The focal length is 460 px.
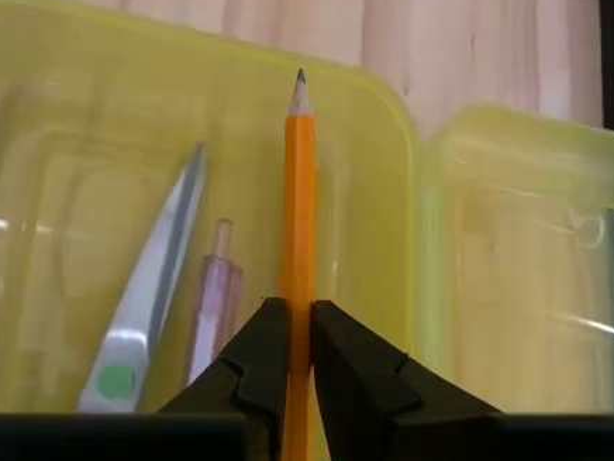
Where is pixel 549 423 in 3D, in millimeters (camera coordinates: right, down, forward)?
(19, 15, 37)

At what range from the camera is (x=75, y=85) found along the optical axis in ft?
0.470

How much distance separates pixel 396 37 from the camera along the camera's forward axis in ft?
0.665

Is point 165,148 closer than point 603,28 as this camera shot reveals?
Yes

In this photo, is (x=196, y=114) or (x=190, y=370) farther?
(x=196, y=114)

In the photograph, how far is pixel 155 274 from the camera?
5.45 inches

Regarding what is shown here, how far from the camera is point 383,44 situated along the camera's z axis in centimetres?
19.9

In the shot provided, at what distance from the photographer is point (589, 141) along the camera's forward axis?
0.626 ft

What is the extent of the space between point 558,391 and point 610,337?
3.6 cm

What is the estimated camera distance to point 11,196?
0.130m

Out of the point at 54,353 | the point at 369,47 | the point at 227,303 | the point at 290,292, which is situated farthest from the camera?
the point at 369,47

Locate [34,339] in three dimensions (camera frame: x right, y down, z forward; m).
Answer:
(-0.079, 0.031, 0.124)

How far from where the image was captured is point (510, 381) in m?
0.176

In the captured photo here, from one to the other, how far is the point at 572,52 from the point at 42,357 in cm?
27.2

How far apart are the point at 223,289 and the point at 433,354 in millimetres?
71

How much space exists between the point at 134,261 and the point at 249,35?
0.097 m

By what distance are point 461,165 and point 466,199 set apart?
15 millimetres

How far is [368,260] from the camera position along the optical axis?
6.30 inches

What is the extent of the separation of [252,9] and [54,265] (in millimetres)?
121

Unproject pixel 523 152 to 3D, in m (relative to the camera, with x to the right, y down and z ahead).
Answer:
(0.094, -0.034, 0.210)

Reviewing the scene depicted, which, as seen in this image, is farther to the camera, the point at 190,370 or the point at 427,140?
the point at 427,140

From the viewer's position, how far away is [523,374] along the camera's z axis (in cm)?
17.9

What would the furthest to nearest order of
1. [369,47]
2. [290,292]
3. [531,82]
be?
[531,82] > [369,47] > [290,292]
